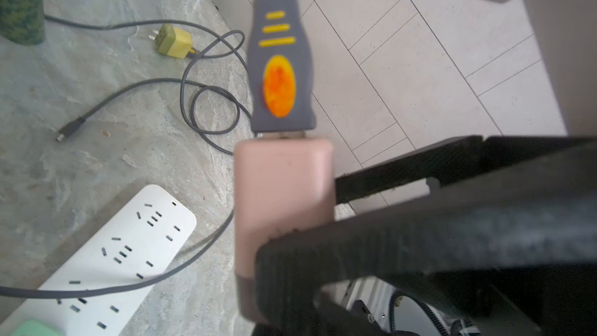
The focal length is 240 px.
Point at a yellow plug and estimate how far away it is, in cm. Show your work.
Pixel: (174, 40)
Edge pixels: (168, 55), (179, 28)
Apparent span = √((179 - 168)² + (55 - 28)²) = 29 px
Real span ≈ 4.4 cm
Depth = focal length × real span / apparent span = 240 × 4.4 / 29 = 36.4 cm
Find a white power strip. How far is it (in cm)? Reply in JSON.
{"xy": [130, 251], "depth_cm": 23.6}
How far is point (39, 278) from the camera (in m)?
0.209
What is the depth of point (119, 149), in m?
0.294
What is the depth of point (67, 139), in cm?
26.5
